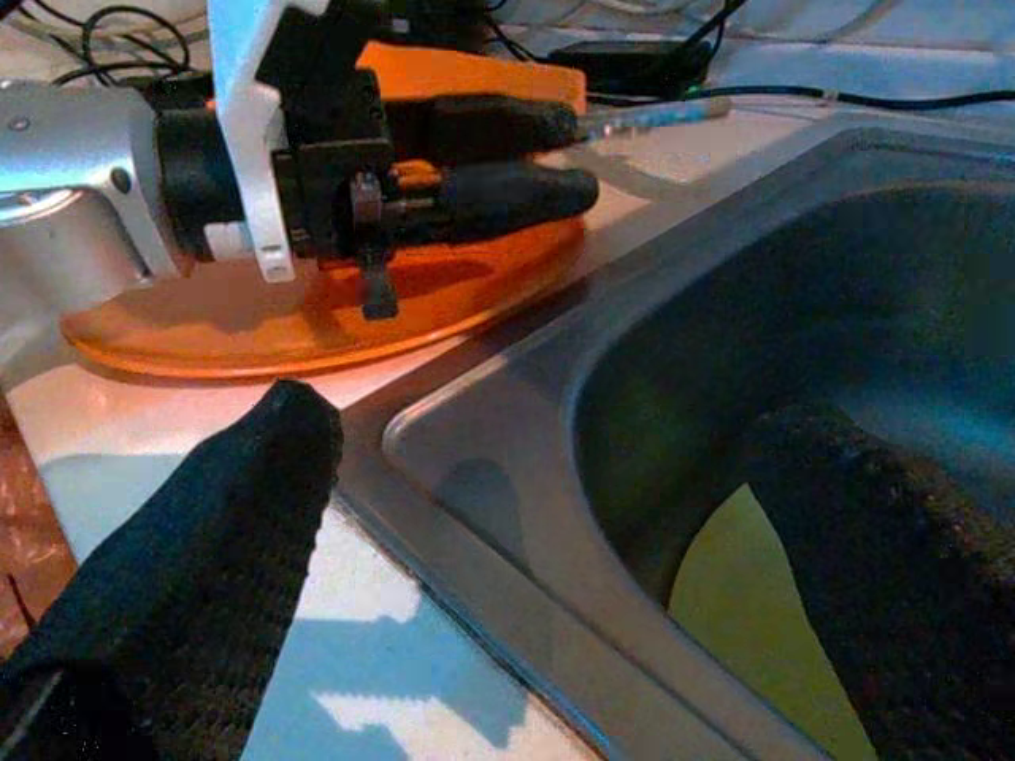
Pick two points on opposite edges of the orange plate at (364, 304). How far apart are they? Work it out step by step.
True span: about 19.6 cm
Edge pixels: (70, 341), (552, 282)
Span in the image = sqrt((552 - 70)^2 + (341 - 282)^2) = 486 px
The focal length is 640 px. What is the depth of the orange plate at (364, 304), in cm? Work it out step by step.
Depth = focal length * true span / span in the image = 640 * 19.6 / 486 = 25.8 cm
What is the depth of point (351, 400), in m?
0.23
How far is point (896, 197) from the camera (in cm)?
35.7
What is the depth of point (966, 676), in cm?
6.1
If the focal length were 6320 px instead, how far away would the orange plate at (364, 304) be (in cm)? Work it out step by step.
Depth = focal length * true span / span in the image = 6320 * 19.6 / 486 = 254.9 cm
